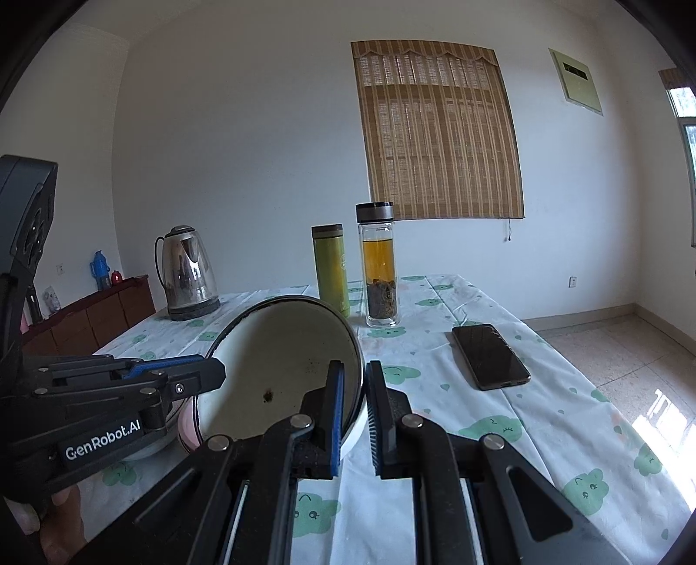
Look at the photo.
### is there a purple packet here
No.

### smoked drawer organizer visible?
No.

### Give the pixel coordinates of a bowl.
x=278, y=347

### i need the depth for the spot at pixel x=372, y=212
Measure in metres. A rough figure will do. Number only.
0.4

